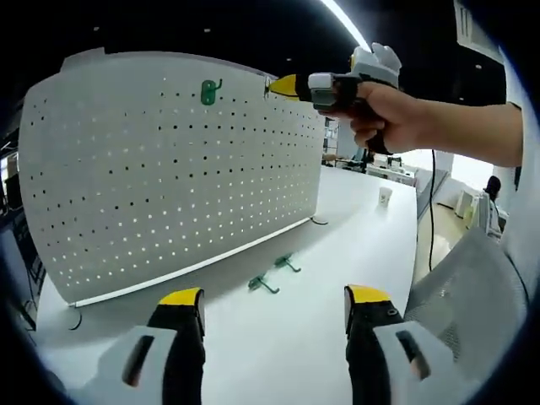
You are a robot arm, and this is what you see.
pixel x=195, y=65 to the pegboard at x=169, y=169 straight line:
173mm
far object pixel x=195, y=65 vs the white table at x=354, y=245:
The white table at x=354, y=245
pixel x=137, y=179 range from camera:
199mm
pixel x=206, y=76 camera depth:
216mm
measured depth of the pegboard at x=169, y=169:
231mm
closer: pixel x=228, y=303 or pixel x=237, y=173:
Pixel x=228, y=303
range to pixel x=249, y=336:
193mm
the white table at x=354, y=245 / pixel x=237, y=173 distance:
342mm
